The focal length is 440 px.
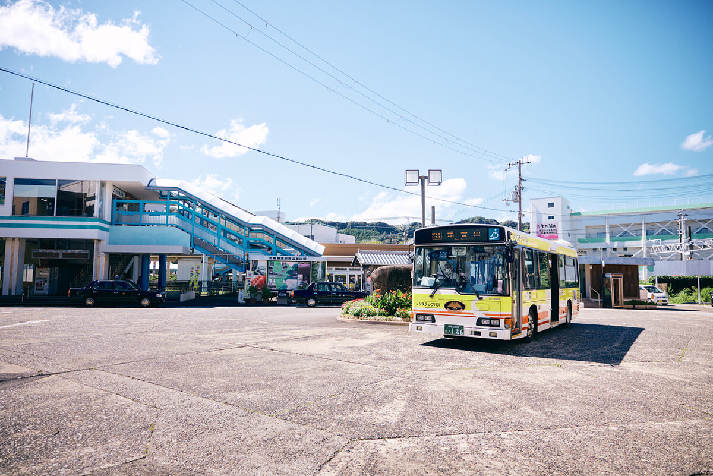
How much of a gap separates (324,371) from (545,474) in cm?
461

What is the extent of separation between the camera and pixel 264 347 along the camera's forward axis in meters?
10.4

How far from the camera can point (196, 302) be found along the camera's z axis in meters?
27.5

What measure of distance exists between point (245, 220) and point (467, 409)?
1197 inches

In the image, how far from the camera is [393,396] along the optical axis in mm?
6348

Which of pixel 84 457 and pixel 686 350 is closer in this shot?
pixel 84 457

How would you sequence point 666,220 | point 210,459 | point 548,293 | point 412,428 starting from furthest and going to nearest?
point 666,220
point 548,293
point 412,428
point 210,459

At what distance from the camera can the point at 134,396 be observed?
626cm

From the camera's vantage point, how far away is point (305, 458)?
421 centimetres

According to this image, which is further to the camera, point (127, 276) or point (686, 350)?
point (127, 276)

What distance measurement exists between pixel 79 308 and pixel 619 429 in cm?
2406

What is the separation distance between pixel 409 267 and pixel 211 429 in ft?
42.6

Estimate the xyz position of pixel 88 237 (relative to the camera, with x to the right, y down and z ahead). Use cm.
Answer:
(-1785, -4, 2931)

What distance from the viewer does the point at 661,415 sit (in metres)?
5.69

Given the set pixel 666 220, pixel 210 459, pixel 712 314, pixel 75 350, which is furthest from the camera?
pixel 666 220

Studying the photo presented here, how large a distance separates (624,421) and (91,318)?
709 inches

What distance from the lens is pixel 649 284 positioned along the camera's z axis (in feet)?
132

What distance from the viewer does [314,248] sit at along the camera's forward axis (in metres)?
37.4

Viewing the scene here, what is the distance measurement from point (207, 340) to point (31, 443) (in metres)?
6.96

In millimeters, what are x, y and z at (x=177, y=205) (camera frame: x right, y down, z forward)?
(-14088, -2523, 34562)

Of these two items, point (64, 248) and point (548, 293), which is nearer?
point (548, 293)

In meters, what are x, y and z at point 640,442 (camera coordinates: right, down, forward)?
(3.06, 2.20, 4.74)

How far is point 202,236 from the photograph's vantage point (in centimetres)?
3416
